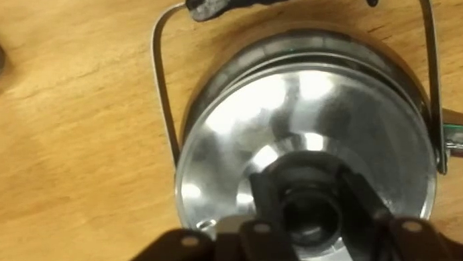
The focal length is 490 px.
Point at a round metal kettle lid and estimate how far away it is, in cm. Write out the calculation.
Pixel: (306, 109)
Endpoints: (182, 149), (428, 135)
Size in pixels = sqrt((428 - 182)^2 + (149 - 135)^2) = 246 px
True size: about 8.8 cm
Depth = focal length * true size / size in pixels = 490 * 8.8 / 246 = 17.5 cm
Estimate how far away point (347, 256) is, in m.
0.182
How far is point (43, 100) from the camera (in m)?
0.275
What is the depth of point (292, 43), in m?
0.178
